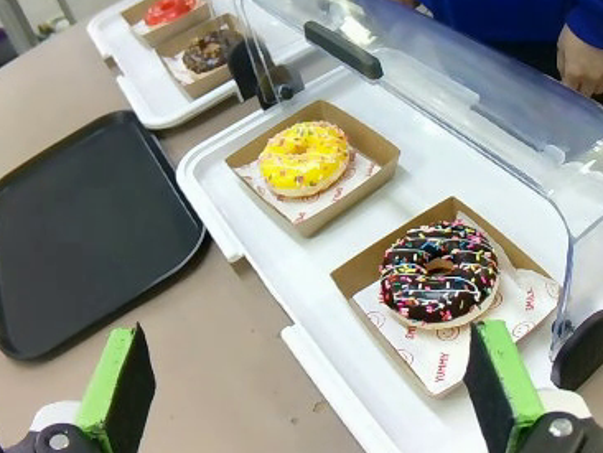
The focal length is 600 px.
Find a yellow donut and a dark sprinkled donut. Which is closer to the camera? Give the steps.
Yellow donut: pixel (303, 160), depth ≈ 58.1 cm
Dark sprinkled donut: pixel (439, 272), depth ≈ 44.6 cm
Comparison: 44.6 < 58.1
Closer: dark sprinkled donut
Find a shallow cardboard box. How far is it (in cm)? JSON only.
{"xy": [366, 140], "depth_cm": 59.8}
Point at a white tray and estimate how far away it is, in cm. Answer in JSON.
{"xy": [424, 442], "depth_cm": 38.1}
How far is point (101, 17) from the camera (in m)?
1.028
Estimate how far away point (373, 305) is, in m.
0.459
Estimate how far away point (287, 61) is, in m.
0.691
